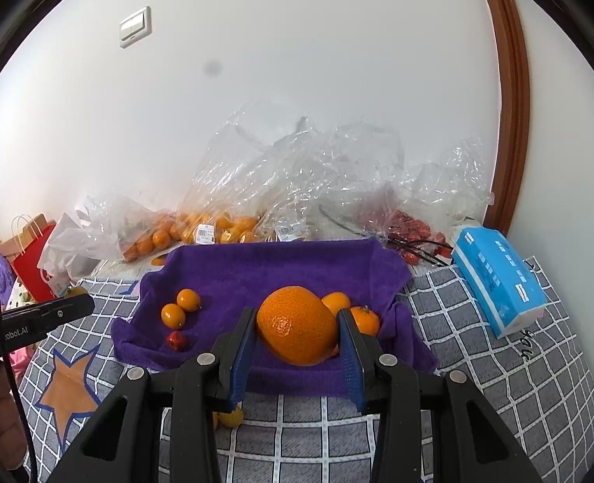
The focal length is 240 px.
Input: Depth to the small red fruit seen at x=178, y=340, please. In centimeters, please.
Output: 24.2 centimeters
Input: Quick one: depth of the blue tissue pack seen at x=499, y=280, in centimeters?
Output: 20.8 centimeters
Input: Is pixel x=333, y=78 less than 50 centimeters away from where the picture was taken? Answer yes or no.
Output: Yes
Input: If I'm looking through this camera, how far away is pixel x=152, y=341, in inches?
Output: 9.7 inches
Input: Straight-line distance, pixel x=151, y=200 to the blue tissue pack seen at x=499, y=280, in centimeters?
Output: 67.8 centimeters
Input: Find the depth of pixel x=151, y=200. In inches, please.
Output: 19.7 inches
